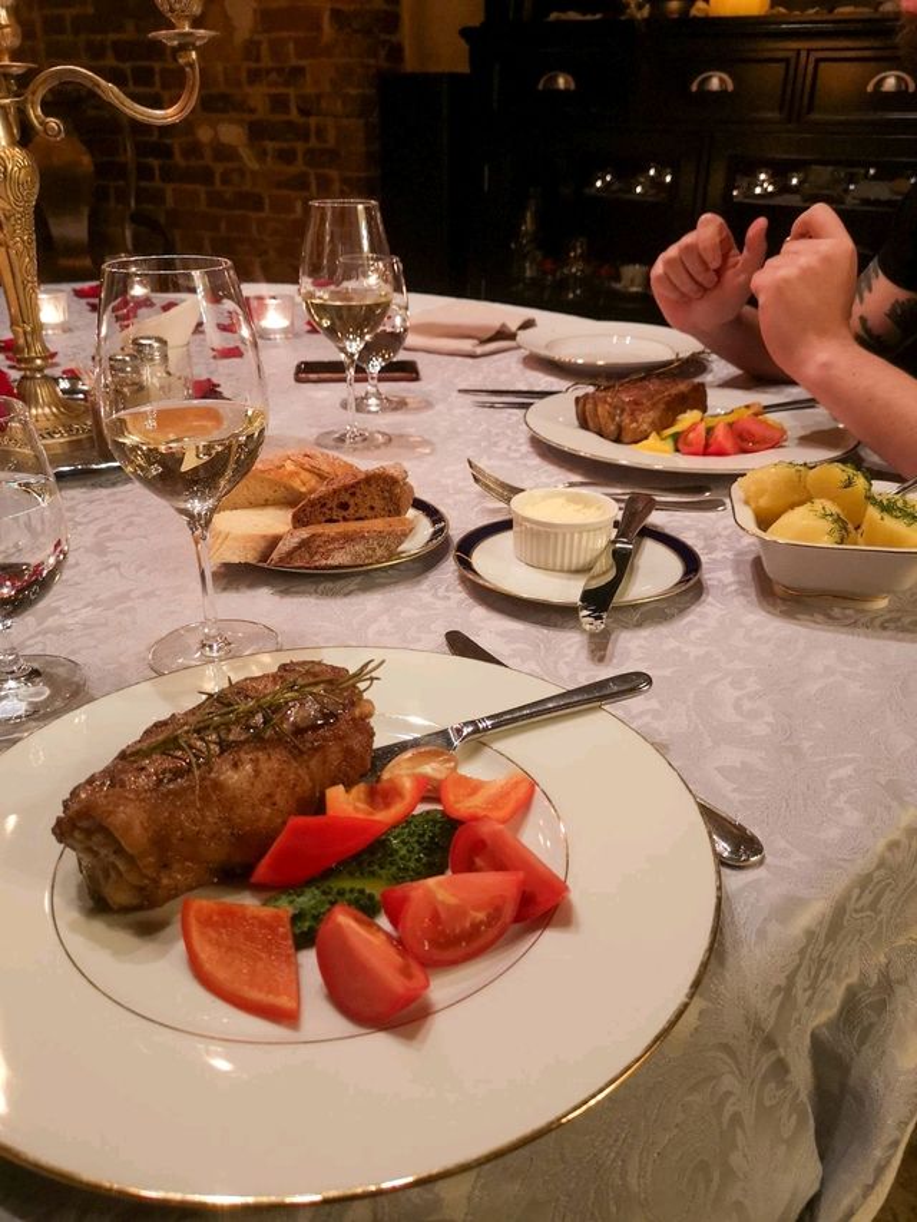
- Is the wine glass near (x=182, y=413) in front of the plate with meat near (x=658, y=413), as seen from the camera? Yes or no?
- yes
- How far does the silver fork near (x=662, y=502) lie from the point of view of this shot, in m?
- Approximately 1.015 meters.
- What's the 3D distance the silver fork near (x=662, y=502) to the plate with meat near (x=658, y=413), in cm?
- Around 11.3 centimeters, point to point.
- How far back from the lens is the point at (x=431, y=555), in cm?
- Somewhere near 93.3 centimeters.
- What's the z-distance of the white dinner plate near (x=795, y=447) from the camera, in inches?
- It's about 42.6 inches away.
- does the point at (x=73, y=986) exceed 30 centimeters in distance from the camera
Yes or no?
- yes
